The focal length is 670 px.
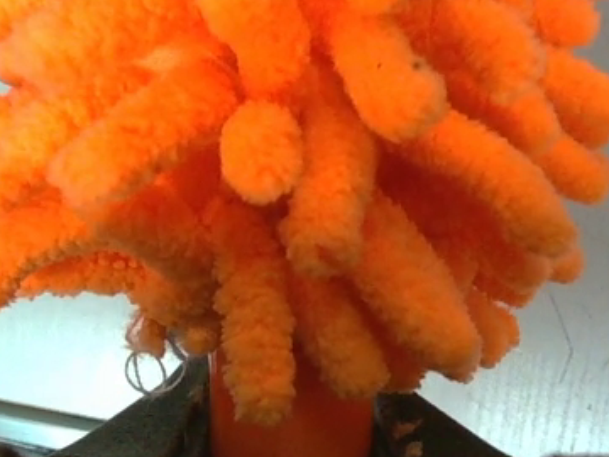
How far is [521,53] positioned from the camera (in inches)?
3.04

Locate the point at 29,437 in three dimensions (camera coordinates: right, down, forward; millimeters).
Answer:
(-106, 80, 251)

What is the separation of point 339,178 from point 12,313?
0.713ft

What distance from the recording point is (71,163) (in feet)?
0.220

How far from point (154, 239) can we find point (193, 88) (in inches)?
0.66

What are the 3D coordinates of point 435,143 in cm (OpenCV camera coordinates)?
(1.5, -1.0, 7.8)

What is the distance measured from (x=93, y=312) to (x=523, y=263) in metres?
0.196

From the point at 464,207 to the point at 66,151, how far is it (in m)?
0.046

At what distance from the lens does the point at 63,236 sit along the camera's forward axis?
73 millimetres

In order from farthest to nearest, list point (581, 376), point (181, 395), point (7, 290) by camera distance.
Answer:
point (581, 376) > point (181, 395) > point (7, 290)

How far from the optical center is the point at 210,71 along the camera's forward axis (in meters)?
0.074

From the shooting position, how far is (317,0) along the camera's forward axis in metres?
0.077

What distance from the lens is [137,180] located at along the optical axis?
6.9 cm

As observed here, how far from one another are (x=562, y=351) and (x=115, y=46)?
0.649 ft

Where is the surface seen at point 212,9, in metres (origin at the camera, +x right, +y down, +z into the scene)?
(-0.010, -0.023, 0.071)

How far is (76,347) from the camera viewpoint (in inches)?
9.84

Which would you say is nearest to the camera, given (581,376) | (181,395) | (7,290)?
(7,290)

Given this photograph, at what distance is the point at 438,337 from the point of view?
0.075m

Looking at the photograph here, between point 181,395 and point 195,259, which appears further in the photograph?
point 181,395

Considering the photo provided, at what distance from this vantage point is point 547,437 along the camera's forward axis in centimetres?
22.8

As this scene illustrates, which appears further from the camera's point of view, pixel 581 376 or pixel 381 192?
pixel 581 376

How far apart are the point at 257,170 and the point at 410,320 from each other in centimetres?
2.4
